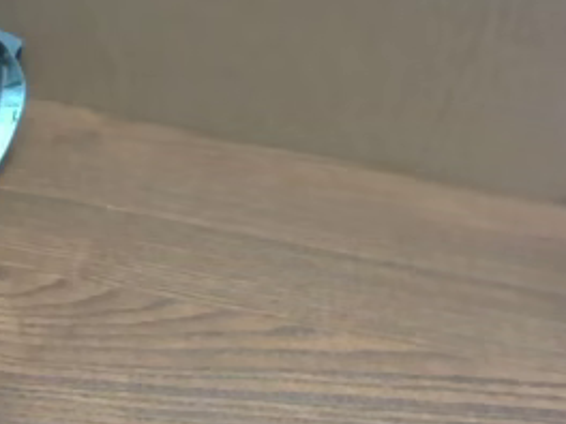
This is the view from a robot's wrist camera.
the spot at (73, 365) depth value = 0.329 metres
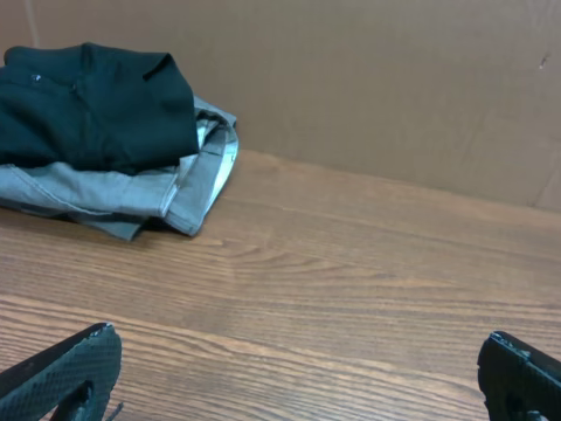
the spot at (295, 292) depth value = 0.353 metres
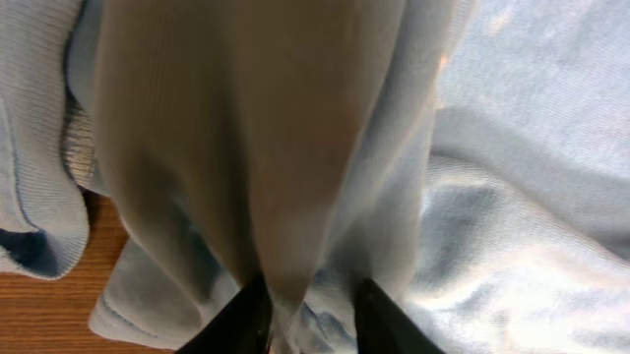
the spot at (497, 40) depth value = 0.095 metres
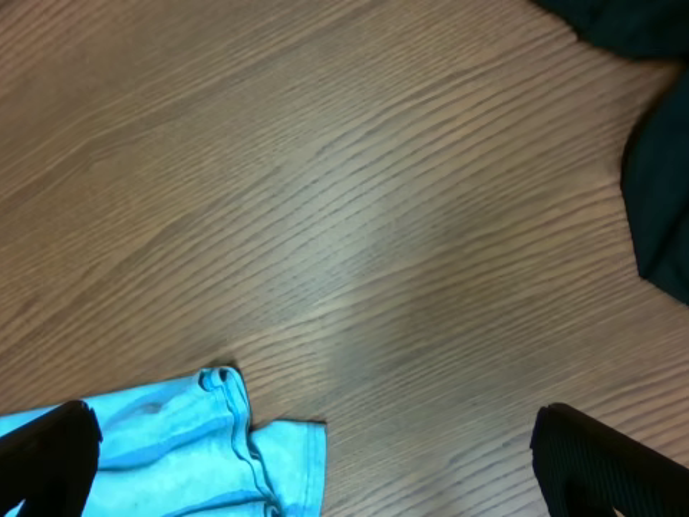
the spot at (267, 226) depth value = 0.400 metres
